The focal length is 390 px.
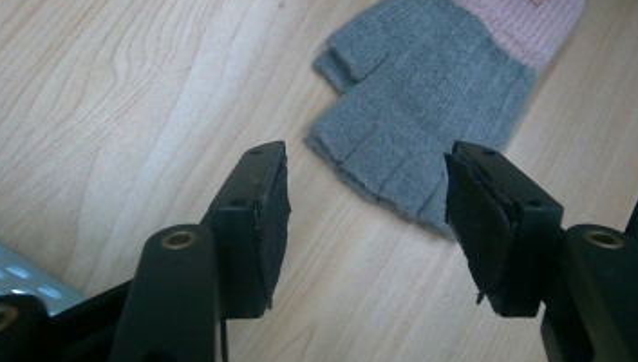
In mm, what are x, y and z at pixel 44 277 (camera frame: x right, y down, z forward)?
(-116, 41, 173)

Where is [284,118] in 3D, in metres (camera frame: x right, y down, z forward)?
(-0.018, -0.033, 0.208)

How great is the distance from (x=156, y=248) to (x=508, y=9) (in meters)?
0.246

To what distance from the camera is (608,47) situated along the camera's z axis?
235 millimetres

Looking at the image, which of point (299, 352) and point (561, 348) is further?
point (299, 352)

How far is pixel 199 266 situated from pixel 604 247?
71mm

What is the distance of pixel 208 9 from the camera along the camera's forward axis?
216mm

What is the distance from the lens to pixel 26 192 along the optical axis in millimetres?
191

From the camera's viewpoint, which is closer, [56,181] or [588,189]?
[56,181]

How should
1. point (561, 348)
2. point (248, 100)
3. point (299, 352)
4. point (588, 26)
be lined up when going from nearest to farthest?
point (561, 348) < point (299, 352) < point (248, 100) < point (588, 26)

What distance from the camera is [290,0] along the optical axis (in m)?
0.221

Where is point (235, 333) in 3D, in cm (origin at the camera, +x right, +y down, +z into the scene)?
(-3.9, 7.2, 18.7)

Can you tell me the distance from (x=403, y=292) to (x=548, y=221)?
0.133m

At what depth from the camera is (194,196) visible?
7.74 inches

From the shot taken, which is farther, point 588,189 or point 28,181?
point 588,189

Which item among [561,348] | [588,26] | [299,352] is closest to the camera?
[561,348]

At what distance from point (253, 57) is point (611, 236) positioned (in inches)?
7.32

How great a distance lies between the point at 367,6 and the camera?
0.738ft

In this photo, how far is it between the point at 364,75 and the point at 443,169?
2.57 inches

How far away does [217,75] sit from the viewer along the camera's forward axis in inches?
8.25

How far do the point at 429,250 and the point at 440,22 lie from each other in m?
0.131

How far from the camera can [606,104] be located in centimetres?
22.8

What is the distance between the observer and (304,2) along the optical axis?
0.222 meters
